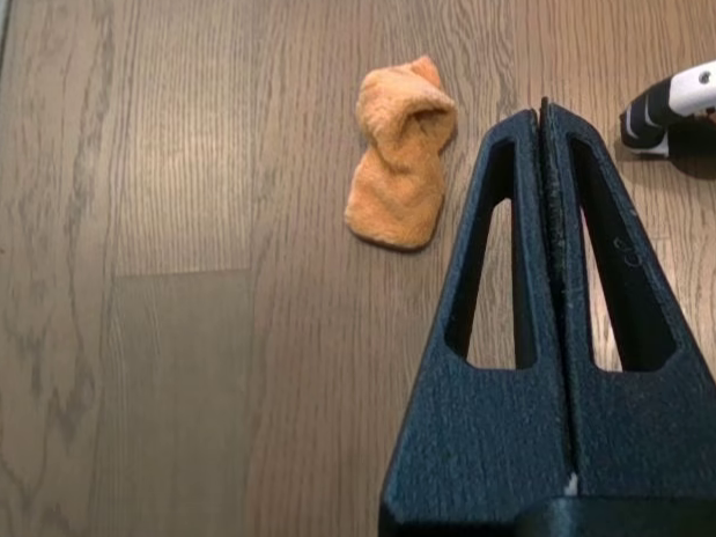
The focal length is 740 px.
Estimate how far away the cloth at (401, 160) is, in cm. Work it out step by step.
True size ~ 17.9 cm
Endpoints: (392, 249), (413, 60)
Apparent size = sqrt((413 - 392)**2 + (249 - 60)**2) = 190 px
Depth = focal length * true size / apparent size = 740 * 17.9 / 190 = 69.7 cm
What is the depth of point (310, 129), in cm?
71.3
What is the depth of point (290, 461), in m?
0.619
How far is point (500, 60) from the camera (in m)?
0.726
